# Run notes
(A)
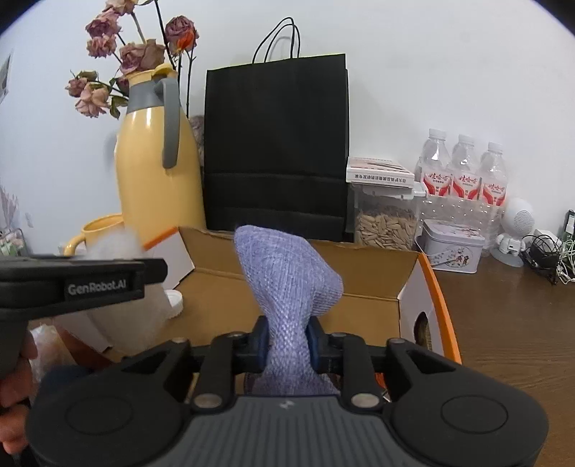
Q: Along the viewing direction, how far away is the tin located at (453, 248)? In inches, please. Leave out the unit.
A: 14.5
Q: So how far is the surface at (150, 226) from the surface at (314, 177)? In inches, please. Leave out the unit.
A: 10.3
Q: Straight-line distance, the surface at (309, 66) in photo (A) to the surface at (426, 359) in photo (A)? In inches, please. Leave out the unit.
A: 16.5
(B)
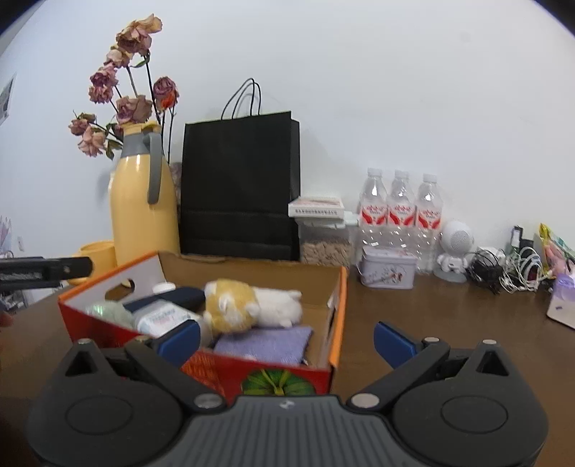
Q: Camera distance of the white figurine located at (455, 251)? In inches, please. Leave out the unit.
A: 20.3
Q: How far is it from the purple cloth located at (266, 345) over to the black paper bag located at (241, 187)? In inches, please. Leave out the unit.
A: 13.8
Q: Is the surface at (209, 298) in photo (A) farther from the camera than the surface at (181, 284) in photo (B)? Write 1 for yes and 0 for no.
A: 0
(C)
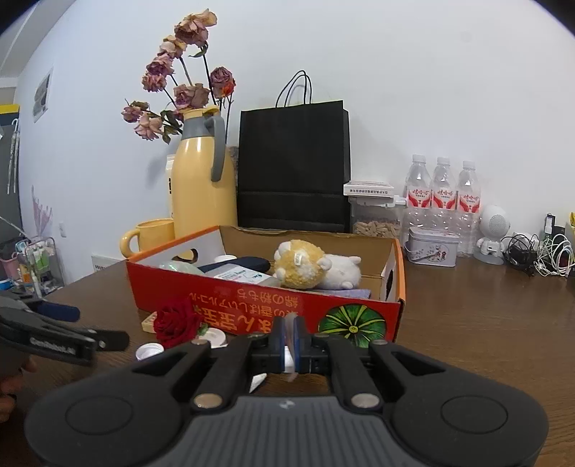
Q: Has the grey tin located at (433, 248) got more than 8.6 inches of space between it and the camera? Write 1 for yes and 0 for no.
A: 1
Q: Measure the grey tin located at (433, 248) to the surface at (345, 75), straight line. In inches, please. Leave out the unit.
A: 18.5
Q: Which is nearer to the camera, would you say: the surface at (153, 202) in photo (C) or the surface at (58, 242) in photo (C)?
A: surface at (153, 202) in photo (C)
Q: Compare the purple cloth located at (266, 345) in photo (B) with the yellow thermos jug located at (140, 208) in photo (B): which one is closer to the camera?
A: purple cloth
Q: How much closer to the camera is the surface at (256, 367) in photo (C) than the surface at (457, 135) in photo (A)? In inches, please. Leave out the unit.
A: 12.3
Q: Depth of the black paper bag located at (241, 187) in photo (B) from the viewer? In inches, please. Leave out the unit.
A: 20.5
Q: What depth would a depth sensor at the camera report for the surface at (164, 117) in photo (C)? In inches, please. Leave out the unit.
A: 21.8
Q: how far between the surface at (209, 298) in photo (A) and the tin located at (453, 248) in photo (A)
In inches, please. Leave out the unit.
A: 14.6
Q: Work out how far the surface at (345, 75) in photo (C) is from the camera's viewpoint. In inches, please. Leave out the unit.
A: 21.6
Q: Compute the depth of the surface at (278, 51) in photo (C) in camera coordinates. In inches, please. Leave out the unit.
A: 22.7
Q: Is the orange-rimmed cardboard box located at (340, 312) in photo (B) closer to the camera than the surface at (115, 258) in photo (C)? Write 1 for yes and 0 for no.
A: 1
